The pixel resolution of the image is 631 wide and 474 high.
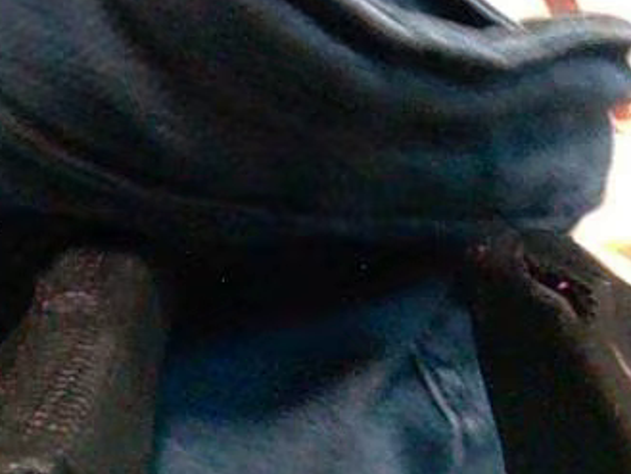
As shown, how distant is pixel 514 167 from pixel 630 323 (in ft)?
0.09

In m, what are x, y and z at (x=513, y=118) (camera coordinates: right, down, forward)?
(0.023, -0.014, 0.092)

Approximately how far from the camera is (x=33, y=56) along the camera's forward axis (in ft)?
0.26

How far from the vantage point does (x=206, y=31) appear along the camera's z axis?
0.08m

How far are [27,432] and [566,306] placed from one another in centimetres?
5.2

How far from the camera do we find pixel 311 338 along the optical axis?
108mm

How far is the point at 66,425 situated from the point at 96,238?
31 millimetres

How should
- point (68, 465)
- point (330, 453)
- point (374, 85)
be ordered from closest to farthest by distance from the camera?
point (68, 465) < point (374, 85) < point (330, 453)

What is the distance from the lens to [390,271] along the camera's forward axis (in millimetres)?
107

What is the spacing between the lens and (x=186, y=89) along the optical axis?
0.264 feet

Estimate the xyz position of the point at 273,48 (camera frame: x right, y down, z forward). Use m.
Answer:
(-0.004, -0.019, 0.076)

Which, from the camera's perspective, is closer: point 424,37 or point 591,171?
point 424,37

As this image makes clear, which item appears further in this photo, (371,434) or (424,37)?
(371,434)

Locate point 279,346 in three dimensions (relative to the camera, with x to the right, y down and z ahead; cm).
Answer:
(-0.5, 1.5, 10.8)

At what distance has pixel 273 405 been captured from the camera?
0.347 feet

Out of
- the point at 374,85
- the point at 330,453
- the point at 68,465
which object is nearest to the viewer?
the point at 68,465

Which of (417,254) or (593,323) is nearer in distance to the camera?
(593,323)

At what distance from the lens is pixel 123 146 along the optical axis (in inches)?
3.24

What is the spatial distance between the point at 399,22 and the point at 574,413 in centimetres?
4.1

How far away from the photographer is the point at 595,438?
7.0 cm

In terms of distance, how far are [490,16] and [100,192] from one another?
0.163 feet

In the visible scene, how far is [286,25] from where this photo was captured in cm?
7.5
